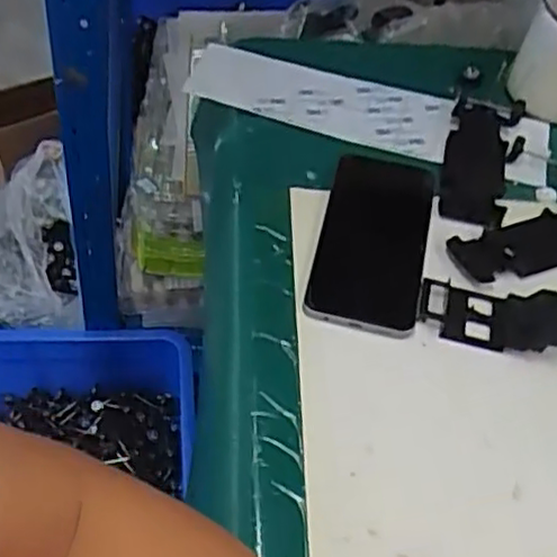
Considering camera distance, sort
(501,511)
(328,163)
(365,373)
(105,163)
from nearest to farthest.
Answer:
(501,511), (365,373), (328,163), (105,163)

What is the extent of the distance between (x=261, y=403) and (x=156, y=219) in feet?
1.584

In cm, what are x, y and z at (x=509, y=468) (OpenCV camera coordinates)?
(13.6, 11.6, 44.6)

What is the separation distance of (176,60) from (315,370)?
0.667 m

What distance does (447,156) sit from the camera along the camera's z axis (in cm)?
61.6

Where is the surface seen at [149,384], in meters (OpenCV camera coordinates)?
(-0.196, 0.160, 1.068)

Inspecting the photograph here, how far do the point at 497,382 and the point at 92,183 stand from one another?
51.2 centimetres

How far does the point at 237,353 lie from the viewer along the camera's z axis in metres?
0.472

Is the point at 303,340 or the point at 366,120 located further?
the point at 366,120

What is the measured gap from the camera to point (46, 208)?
1240 millimetres

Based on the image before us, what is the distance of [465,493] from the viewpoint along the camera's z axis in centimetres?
43.2

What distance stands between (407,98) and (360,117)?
52 mm

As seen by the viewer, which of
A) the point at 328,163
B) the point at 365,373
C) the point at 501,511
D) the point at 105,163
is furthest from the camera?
the point at 105,163

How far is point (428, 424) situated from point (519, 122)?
311mm

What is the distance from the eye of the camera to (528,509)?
0.430 meters

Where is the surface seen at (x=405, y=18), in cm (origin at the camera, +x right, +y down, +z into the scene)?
(13.9, -29.2, 92.9)

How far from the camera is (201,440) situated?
0.709 m

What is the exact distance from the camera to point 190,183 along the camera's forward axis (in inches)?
33.47

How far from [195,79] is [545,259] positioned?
0.307 metres

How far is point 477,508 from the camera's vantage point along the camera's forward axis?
426 millimetres

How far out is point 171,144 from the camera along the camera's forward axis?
901 millimetres

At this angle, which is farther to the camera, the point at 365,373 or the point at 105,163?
the point at 105,163
